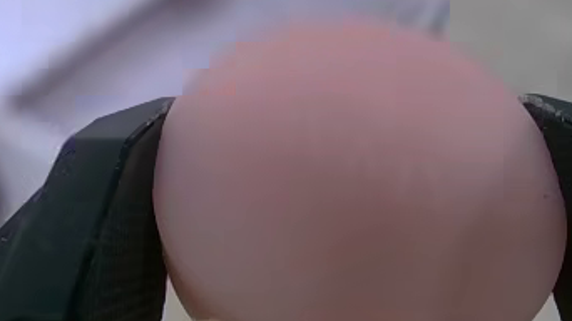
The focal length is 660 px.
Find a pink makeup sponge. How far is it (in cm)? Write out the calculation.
Position in the image: (362, 206)
Opposite edges: (167, 264), (552, 168)
Size in pixels = sqrt((552 - 167)^2 + (264 - 168)^2) = 397 px
Actual size ≈ 5.1 cm
Distance from the camera = focal length * actual size / size in pixels = 660 * 5.1 / 397 = 8.5 cm
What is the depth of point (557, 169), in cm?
8.6
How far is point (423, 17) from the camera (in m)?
0.26
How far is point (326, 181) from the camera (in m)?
0.08
